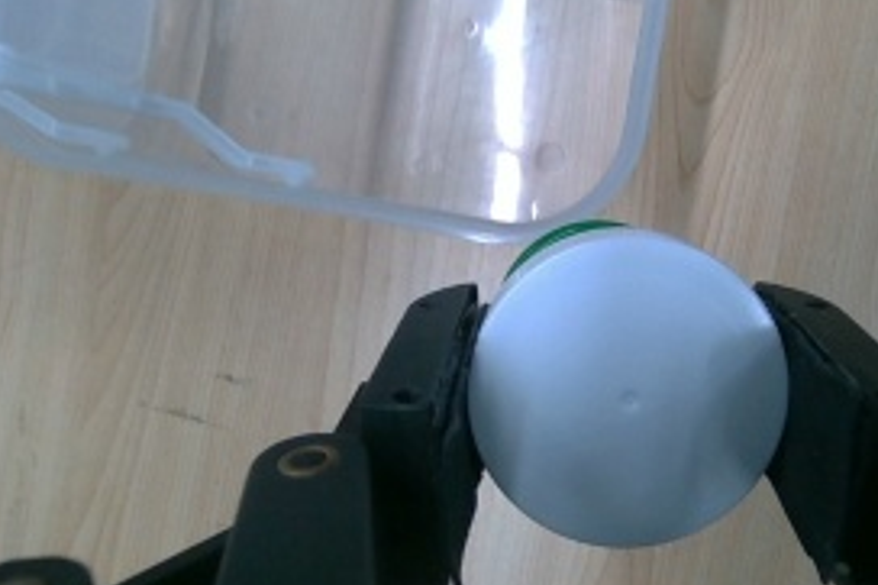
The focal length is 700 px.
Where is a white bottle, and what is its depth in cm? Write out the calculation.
Location: (631, 386)
Opposite edges: (627, 227), (627, 547)
Size in the image = 547 - 227 = 320 px
Actual size ~ 4.0 cm
Depth = focal length * actual size / size in the image = 700 * 4.0 / 320 = 8.8 cm
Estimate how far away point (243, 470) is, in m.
0.29
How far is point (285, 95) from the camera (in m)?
0.28
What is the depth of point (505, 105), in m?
0.27
